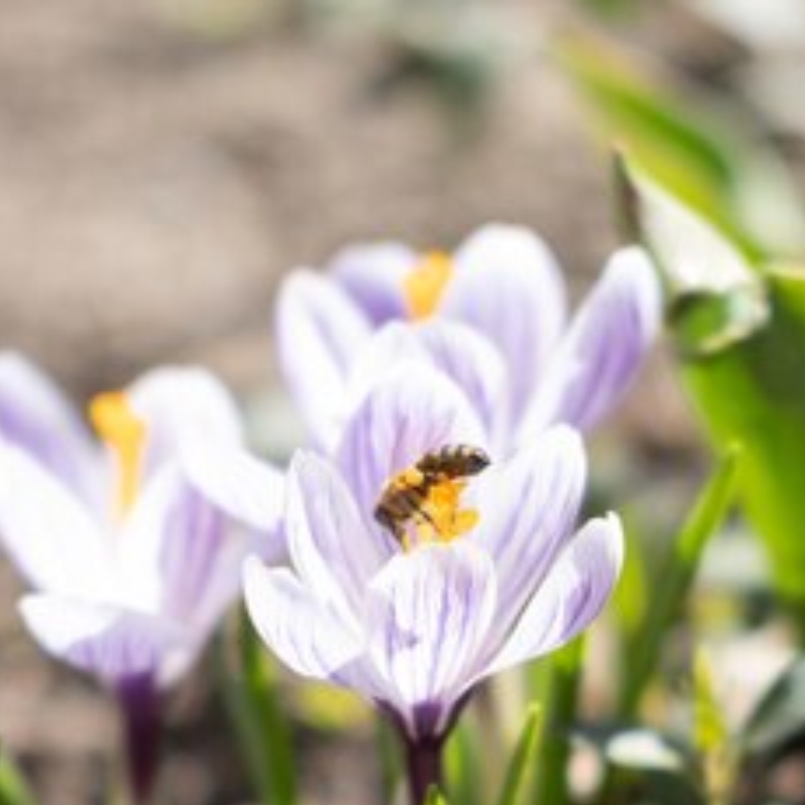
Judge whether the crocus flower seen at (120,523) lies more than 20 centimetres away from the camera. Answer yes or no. yes
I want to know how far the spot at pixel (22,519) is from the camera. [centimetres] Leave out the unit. 41.4
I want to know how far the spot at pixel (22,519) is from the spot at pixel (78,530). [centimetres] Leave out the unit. 0.8
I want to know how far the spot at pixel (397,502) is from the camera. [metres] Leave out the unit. 0.374
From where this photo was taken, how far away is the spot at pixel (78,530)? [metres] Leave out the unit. 0.419
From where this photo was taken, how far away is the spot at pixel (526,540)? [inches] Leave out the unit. 14.8
